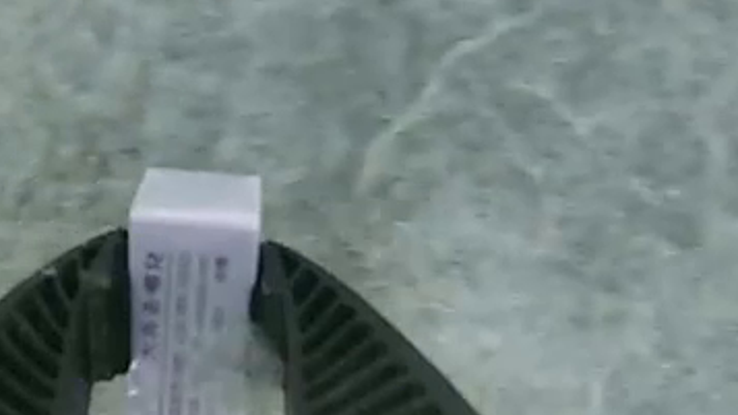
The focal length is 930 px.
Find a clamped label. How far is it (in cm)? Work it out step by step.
Pixel: (187, 327)
Edges: (126, 390), (245, 395)
Apparent size = √((245 - 126)² + (395 - 390)²) = 119 px
Real size ≈ 1.7 cm
Depth = focal length · real size / apparent size = 930 · 1.7 / 119 = 13.3 cm
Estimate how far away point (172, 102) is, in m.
0.174
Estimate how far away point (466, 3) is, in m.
0.171
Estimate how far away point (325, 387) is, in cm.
10.4
